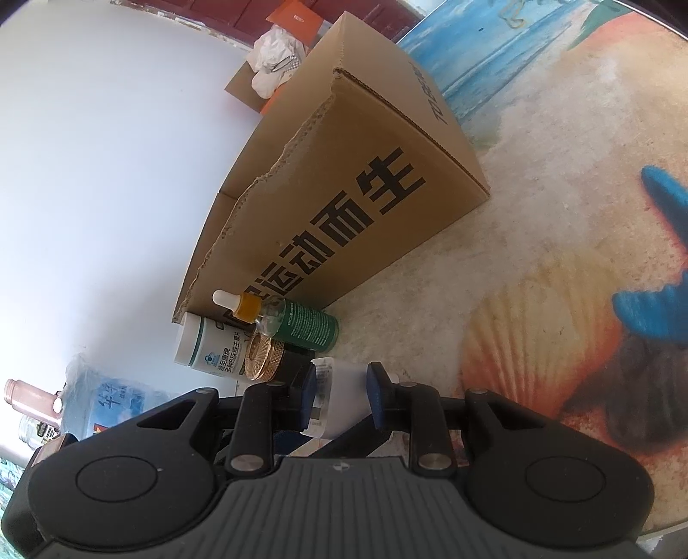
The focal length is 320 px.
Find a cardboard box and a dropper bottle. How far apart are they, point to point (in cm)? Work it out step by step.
Cardboard box: pixel (359, 161), depth ~ 14.8 cm
Dropper bottle: pixel (283, 319), depth ~ 22.2 cm
Gap in the image plane ~ 9.6 cm
Depth gap = 22.2 - 14.8 = 7.4 cm
Distance = sqrt(gap in the image plane**2 + depth gap**2) = sqrt(9.6**2 + 7.4**2) = 12.1 cm
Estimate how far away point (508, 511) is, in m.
0.041
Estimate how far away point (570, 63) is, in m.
0.128
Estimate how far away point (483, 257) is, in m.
0.159
